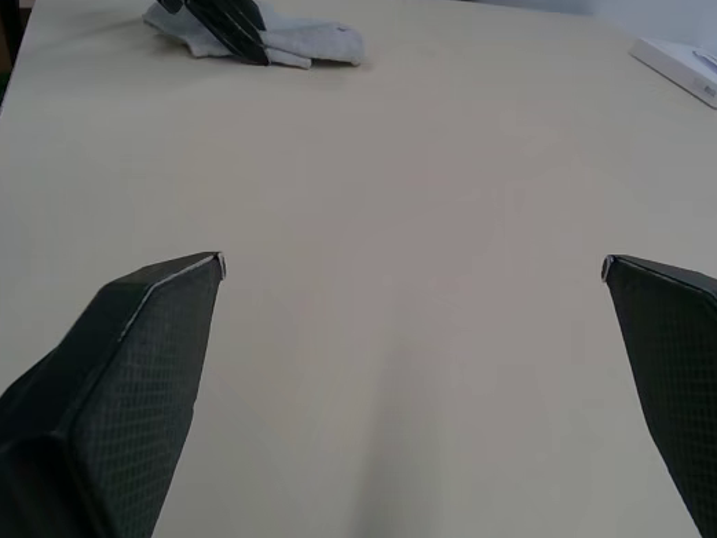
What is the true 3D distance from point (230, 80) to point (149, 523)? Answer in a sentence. Point (149, 523) lies at a distance from point (230, 80) of about 37.7 cm.
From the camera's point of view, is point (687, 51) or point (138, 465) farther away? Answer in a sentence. When point (138, 465) and point (687, 51) are compared by camera distance, the farther is point (687, 51).
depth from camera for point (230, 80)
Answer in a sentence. From where the picture was taken, point (230, 80) is about 40.0 cm away.
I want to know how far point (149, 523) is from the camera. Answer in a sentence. Point (149, 523) lies at roughly 7.2 cm from the camera.
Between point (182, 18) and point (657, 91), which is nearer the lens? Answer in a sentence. Comparing point (657, 91) and point (182, 18), the smaller distance from the camera belongs to point (182, 18).
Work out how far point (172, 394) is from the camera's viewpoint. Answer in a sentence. The range from the camera to point (172, 394) is 7.8 cm.
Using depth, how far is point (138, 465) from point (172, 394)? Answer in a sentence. The straight-line distance between point (138, 465) and point (172, 394) is 1.2 cm.
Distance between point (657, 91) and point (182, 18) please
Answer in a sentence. The vector from point (657, 91) to point (182, 18) has a length of 51.8 cm.
